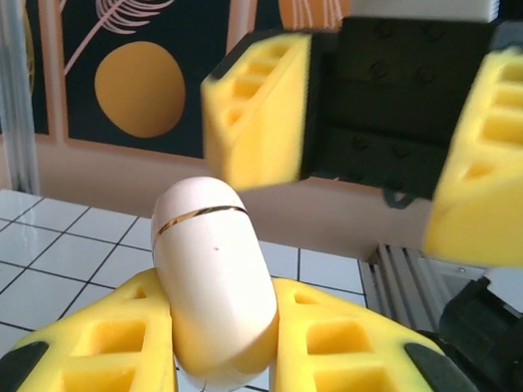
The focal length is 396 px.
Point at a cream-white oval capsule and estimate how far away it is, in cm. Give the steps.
Location: (213, 284)
Endpoints: (167, 294), (267, 269)
Span in the image = √((267 − 167)² + (294 − 269)²) = 103 px
Physical span ≈ 2.0 cm
Depth = focal length × physical span ÷ span in the image = 396 × 2.0 ÷ 103 = 7.7 cm
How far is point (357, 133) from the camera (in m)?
0.162
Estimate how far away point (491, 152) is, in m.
0.085
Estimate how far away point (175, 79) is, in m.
0.710
